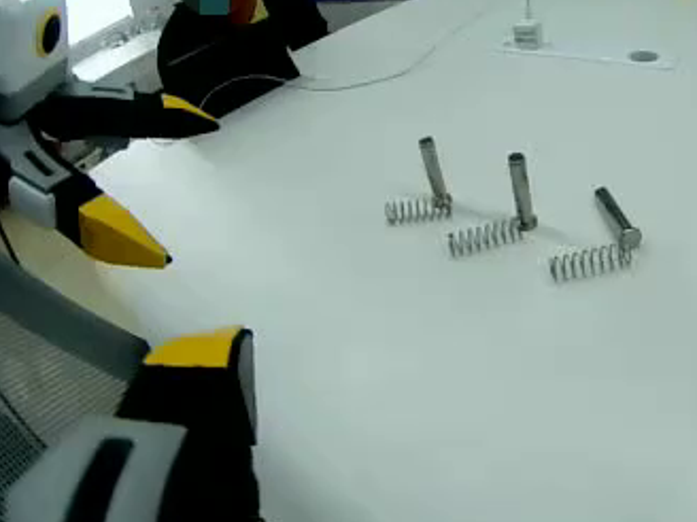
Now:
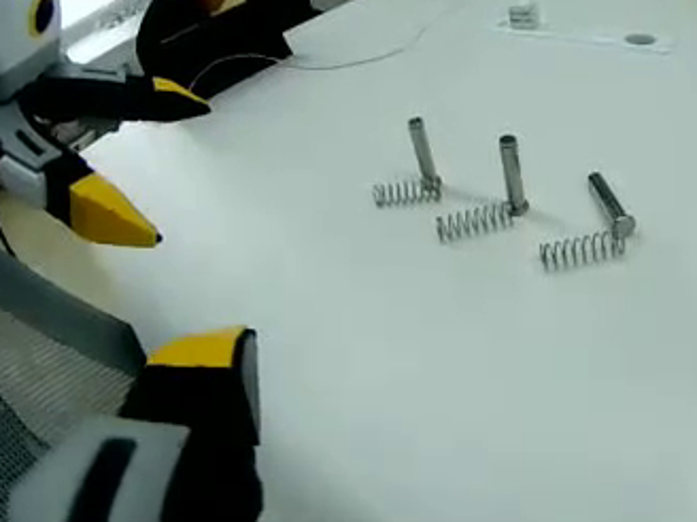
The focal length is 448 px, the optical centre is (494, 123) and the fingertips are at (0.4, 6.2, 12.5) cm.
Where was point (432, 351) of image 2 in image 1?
[443, 361]
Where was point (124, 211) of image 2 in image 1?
[134, 232]
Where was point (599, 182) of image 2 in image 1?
[606, 196]
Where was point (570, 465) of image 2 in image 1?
[578, 468]
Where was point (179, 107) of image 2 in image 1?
[188, 124]
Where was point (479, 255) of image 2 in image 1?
[487, 268]
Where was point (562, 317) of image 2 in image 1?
[567, 326]
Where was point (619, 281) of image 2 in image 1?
[626, 290]
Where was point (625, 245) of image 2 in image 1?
[632, 256]
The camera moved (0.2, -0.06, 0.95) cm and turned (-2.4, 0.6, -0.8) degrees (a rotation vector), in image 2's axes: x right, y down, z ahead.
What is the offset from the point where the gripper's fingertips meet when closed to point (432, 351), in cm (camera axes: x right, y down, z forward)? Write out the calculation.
Match in image 1: (443, 361)
Lens distortion: too large to triangulate
Depth ≈ 21.7 cm
Right of the camera ≈ -3.3 cm
Down from the camera ≈ 12.3 cm
From the fingertips = (right, down, depth) − fingertips = (-3.3, 12.3, 21.7) − (0.4, 6.2, 12.5) = (-3.7, 6.1, 9.2) cm
Between the fingers? no
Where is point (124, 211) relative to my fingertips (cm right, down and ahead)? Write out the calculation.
Match in image 1: (134, 232)
Lens distortion: too large to triangulate
Depth ≈ 14.4 cm
Right of the camera ≈ -16.3 cm
Down from the camera ≈ 3.9 cm
From the fingertips = (right, down, depth) − fingertips = (-16.3, 3.9, 14.4) − (0.4, 6.2, 12.5) = (-16.7, -2.3, 1.9) cm
Between the fingers? no
